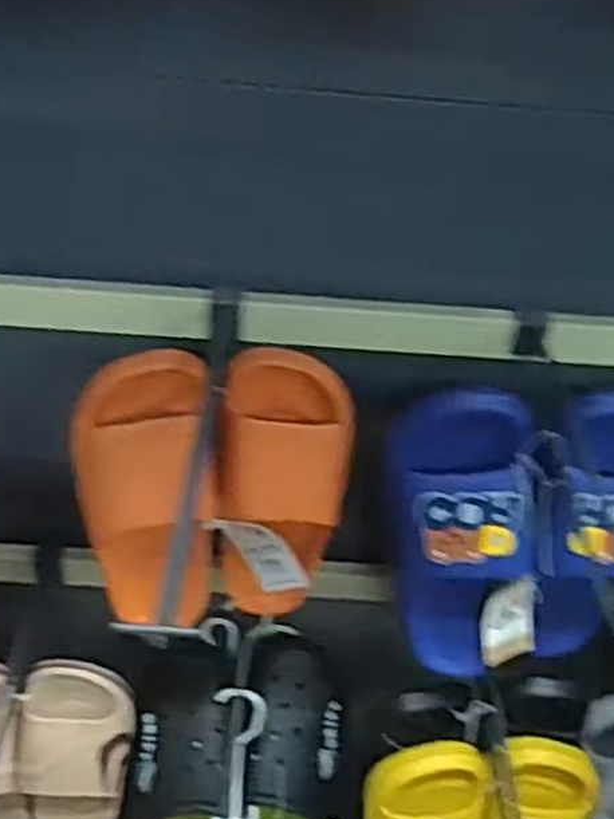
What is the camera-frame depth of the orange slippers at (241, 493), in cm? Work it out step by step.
Opposite edges: (69, 454), (353, 454)
Actual size across the view ≈ 23.6 cm
Size in the image = 353 - 69 = 284 px
Focal length ≈ 880 px
Depth = focal length * actual size / size in the image = 880 * 23.6 / 284 = 73.1 cm
